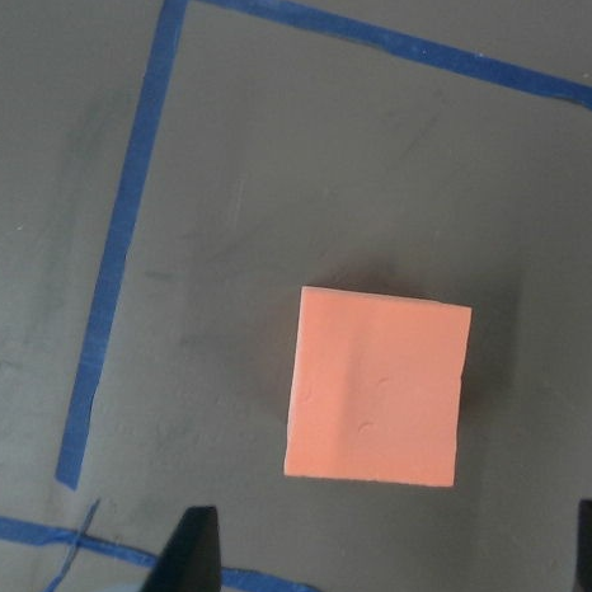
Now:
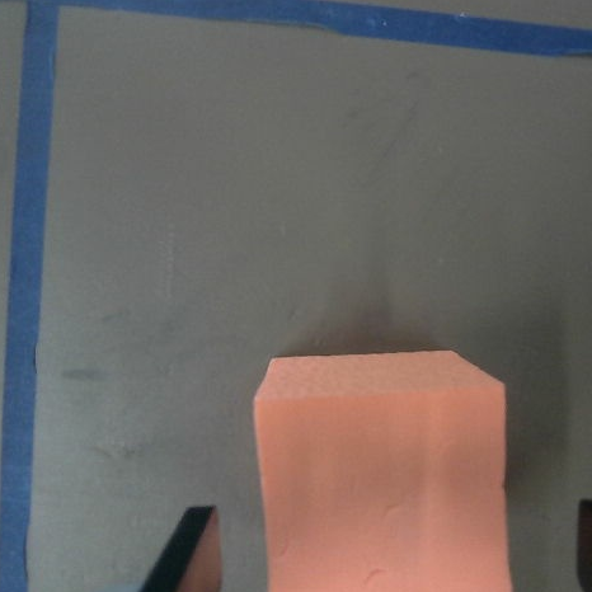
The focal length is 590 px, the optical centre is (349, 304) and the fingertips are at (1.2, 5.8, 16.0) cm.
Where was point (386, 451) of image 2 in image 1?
[384, 341]
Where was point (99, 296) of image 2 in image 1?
[182, 219]
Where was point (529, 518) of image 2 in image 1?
[474, 437]
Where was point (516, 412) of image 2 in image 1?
[476, 354]
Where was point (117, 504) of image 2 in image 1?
[168, 379]
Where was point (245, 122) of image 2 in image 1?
[311, 107]
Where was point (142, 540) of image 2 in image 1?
[182, 409]
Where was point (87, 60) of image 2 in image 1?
[202, 42]
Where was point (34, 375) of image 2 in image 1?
[122, 271]
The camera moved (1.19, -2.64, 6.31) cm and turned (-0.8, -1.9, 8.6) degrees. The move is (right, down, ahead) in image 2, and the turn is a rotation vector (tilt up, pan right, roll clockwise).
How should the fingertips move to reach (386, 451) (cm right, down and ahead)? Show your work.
Match in image 1: (384, 341)
Lens distortion: small
Corrected for the turn = (384, 341) rotated by (0.8, 1.9, -8.6) degrees = (408, 326)
Disparity in y = 326 − 451 = -125 px
Pixels from centre = 326 − 304 = 22 px
Depth = (focal length × move down − pixels from centre × move ahead) ÷ disparity = (590 × (-2.64) − 22 × 6.31) ÷ (-125) = (-1557.6 − 138.82) ÷ (-125) = -1696.42 ÷ (-125) = 13.6 cm
Right of the camera = (x − centre x) × depth ÷ focal length = (386 − 349) × 13.6 ÷ 590 = 0.9 cm
Down from the camera = (y − centre y) × depth ÷ focal length = (451 − 304) × 13.6 ÷ 590 = 3.4 cm
From the fingertips = (right, down, depth) − fingertips = (0.9, 3.4, 13.6) − (1.2, 5.8, 16.0) = (-0.3, -2.4, -2.4) cm
Would the fingertips close on that exact spot? no
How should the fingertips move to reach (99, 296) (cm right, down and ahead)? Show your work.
Match in image 1: (182, 219)
Lens distortion: small
Corrected for the turn = (182, 219) rotated by (0.8, 1.9, -8.6) degrees = (191, 236)
Disparity in x = 191 − 99 = 92 px
Pixels from centre = 191 − 349 = -158 px
Depth = (focal length × move right − pixels from centre × move ahead) ÷ disparity = (590 × 1.19 − (-158) × 6.31) ÷ 92 = (702.1 − (-996.98)) ÷ 92 = 1699.08 ÷ 92 = 18.5 cm
Right of the camera = (x − centre x) × depth ÷ focal length = (99 − 349) × 18.5 ÷ 590 = -7.8 cm
Down from the camera = (y − centre y) × depth ÷ focal length = (296 − 304) × 18.5 ÷ 590 = -0.3 cm
From the fingertips = (right, down, depth) − fingertips = (-7.8, -0.3, 18.5) − (1.2, 5.8, 16.0) = (-9.0, -6.1, 2.5) cm
Would the fingertips close on that exact spot? no
